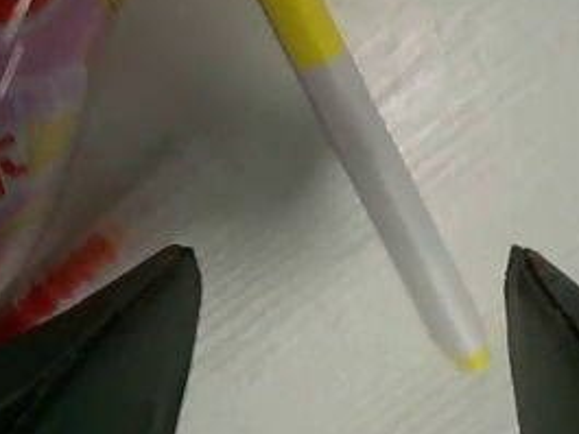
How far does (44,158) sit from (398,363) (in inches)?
4.31

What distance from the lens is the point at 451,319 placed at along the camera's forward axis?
226mm

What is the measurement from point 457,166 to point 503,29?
3.6cm

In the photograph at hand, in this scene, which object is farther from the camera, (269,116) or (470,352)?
(470,352)

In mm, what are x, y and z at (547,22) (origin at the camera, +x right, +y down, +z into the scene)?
(64, -49, 207)

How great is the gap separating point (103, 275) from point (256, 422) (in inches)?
2.20

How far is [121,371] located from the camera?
10.9 centimetres

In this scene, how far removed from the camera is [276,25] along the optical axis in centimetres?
19.6

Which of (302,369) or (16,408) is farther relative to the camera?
(302,369)

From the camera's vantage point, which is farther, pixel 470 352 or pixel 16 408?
pixel 470 352

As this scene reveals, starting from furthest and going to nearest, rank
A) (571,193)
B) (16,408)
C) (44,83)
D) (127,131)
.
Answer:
1. (571,193)
2. (127,131)
3. (44,83)
4. (16,408)

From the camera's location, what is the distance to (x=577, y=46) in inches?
8.25

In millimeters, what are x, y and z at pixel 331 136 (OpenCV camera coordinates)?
(10, -20, 207)

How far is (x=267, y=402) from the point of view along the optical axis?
0.226 m

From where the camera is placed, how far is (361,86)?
20.4 cm

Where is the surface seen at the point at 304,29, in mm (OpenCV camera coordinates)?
(4, -43, 195)

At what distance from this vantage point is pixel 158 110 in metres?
0.200

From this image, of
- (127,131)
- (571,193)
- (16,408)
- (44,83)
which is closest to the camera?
(16,408)

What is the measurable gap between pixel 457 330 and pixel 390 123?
6.0cm

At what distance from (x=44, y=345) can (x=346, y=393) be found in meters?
0.138

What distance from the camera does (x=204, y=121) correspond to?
20.2 cm

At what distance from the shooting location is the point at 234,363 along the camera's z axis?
22.1 centimetres
